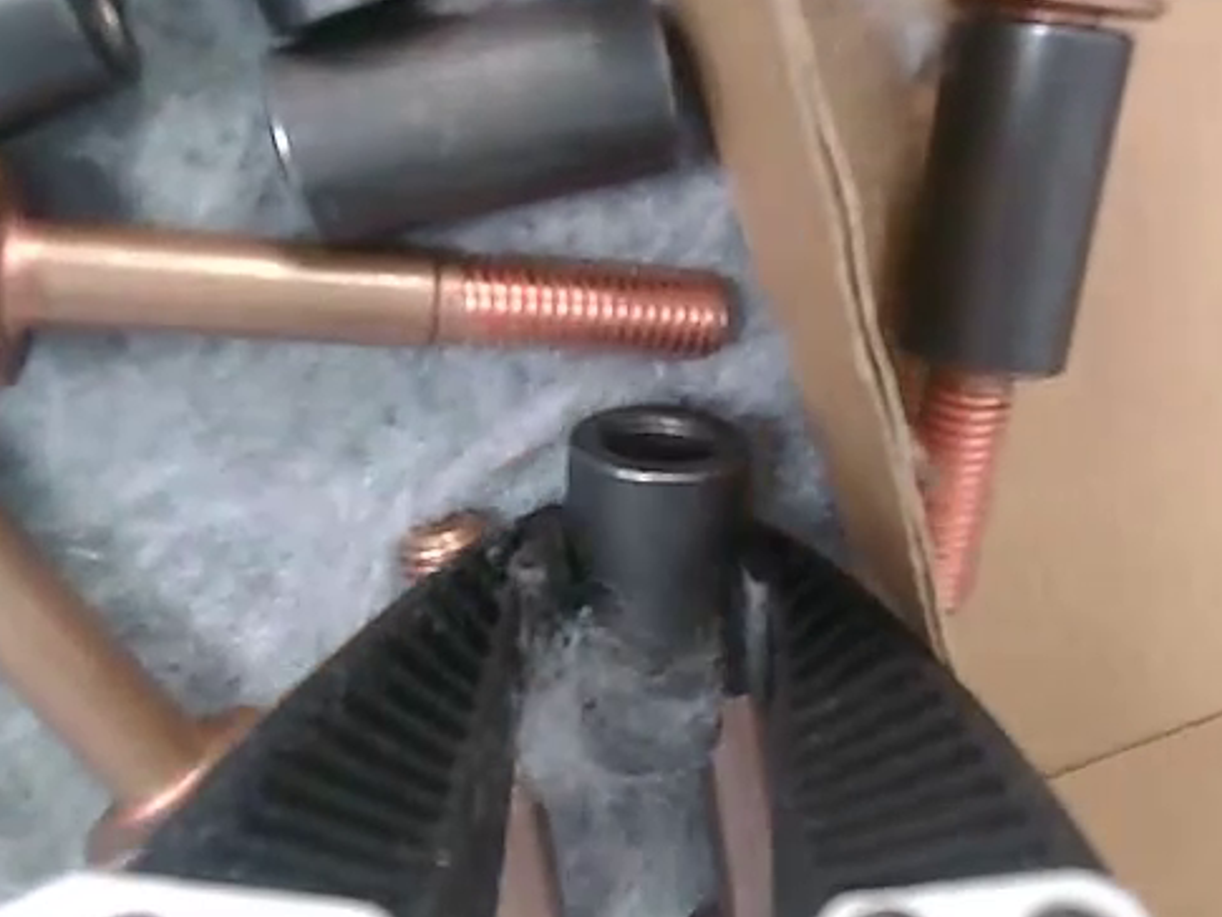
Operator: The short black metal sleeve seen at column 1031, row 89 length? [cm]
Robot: approx. 3.8 centimetres
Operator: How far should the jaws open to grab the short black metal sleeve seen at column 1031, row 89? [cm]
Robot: approx. 1.9 centimetres
